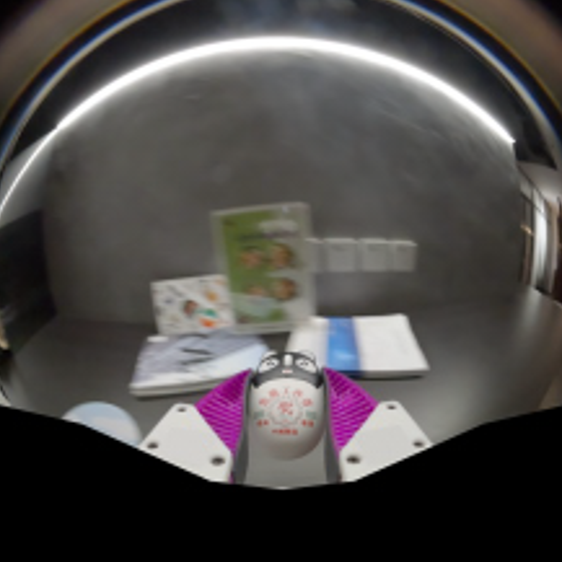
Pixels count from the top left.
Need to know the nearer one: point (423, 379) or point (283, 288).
Point (423, 379).
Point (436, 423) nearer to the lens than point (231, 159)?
Yes.
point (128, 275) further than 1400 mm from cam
No.
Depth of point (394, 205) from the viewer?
~572 mm.
